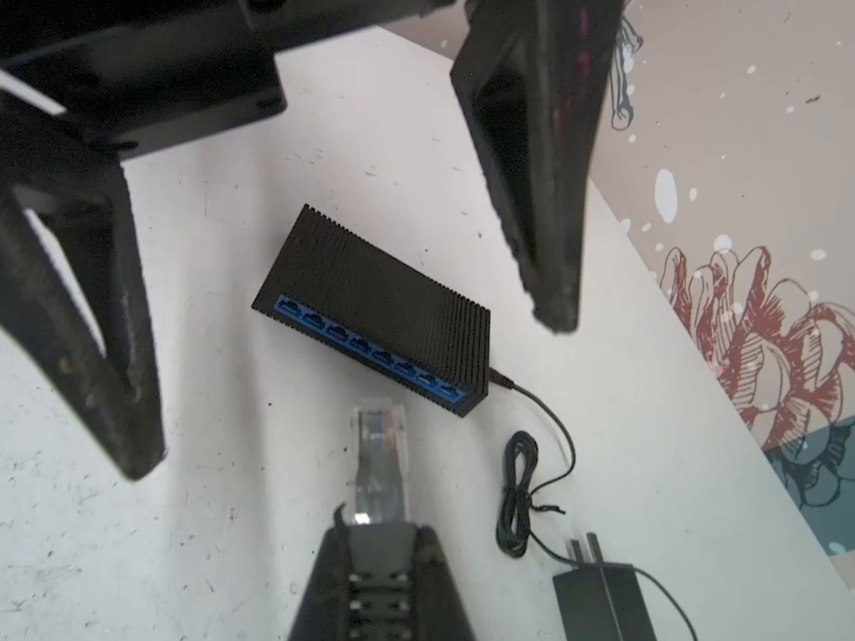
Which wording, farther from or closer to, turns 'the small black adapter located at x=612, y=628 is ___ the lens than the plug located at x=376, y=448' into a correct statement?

farther from

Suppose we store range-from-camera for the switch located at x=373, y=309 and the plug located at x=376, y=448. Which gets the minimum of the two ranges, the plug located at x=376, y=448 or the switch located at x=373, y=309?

the plug

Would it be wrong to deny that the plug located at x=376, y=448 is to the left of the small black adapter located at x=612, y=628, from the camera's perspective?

yes

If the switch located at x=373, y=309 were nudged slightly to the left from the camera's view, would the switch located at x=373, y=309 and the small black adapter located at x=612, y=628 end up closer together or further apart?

further apart

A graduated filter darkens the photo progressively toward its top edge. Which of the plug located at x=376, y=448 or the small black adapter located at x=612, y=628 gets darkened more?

the plug

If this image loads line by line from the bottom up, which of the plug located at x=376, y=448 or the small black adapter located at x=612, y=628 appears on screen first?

the small black adapter

